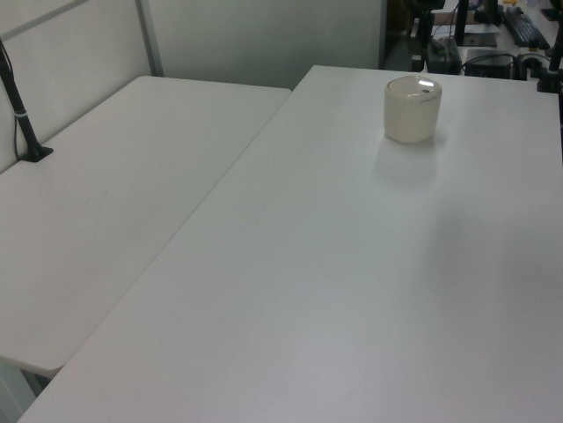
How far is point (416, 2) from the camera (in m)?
0.95
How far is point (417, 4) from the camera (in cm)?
94.8
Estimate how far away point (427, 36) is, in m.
0.99
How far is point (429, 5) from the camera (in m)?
0.94
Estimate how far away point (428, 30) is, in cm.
98.7
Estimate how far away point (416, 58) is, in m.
1.03
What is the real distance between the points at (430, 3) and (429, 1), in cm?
0.4
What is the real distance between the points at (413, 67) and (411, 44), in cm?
7.6
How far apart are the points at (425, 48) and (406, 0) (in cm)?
10.2
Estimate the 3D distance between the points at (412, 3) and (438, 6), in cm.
4.7
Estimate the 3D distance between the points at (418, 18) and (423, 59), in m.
0.09
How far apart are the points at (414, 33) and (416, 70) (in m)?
0.10
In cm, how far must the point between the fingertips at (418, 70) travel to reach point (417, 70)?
0.7
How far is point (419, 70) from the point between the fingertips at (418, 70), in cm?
0.8
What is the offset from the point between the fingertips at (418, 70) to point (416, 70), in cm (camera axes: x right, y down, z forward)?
-0.6, 0.3, -1.1
